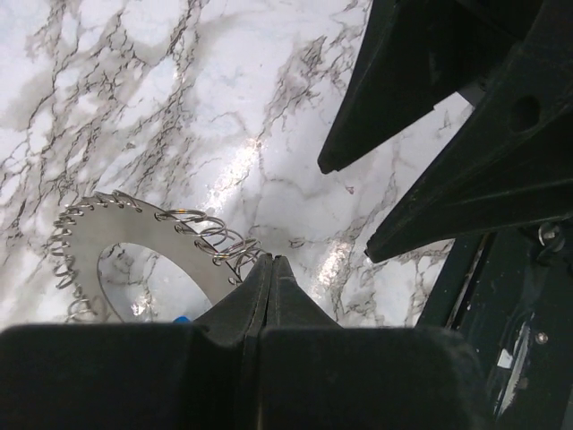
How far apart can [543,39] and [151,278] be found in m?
0.25

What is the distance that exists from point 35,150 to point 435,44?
0.889 ft

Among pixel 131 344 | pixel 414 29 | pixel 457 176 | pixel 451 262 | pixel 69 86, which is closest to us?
pixel 131 344

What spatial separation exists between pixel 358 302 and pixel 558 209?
17.9 cm

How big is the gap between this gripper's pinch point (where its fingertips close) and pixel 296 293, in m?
0.05

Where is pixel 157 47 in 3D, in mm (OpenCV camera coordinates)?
(-111, -145, 293)

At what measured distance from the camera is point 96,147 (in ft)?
0.87

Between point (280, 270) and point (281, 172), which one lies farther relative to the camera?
point (281, 172)

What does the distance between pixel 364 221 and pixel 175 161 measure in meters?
0.16

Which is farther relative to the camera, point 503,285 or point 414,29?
point 503,285

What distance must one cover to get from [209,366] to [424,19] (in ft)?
0.48

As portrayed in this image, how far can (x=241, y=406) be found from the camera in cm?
6.3

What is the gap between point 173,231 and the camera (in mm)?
155

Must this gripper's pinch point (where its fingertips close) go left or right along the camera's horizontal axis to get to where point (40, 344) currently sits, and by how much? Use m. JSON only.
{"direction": "left", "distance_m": 0.017}

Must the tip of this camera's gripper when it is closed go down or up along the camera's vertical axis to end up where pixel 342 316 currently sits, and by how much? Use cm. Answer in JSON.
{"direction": "down", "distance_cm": 6.0}

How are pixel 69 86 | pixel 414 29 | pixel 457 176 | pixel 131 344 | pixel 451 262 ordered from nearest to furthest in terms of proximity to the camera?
pixel 131 344
pixel 457 176
pixel 414 29
pixel 69 86
pixel 451 262

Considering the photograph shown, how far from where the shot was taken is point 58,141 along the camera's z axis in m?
0.26

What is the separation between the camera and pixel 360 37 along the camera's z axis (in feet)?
1.13

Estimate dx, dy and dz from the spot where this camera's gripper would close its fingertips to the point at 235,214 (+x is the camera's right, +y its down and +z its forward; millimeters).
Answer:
(-36, -23, 130)

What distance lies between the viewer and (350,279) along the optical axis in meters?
0.29

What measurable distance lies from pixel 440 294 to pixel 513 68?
253 mm

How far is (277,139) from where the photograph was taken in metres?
0.30

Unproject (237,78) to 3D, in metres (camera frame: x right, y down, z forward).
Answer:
(-0.045, -0.123, 0.305)

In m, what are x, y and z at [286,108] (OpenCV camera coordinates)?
(-0.002, -0.097, 0.309)

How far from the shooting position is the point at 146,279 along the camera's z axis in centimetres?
25.4

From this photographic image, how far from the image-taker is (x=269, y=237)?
282mm

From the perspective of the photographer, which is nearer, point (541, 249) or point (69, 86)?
point (69, 86)
